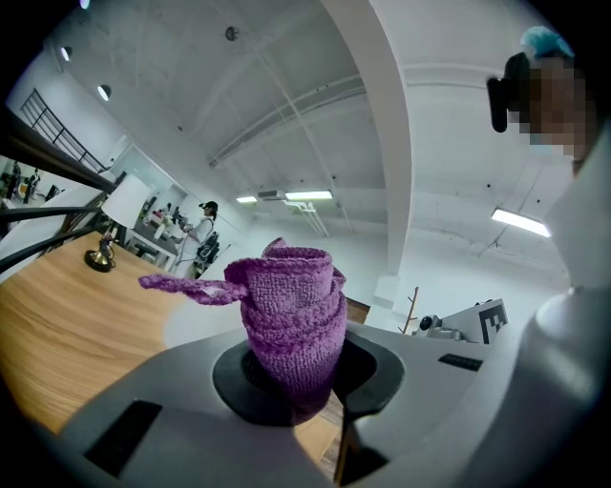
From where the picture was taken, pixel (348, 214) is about 3.51 m away.
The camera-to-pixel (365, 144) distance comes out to 1.99 m.
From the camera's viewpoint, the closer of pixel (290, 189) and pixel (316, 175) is pixel (316, 175).
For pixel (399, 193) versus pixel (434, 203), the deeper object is pixel (434, 203).
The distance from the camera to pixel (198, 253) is 1.66 m.
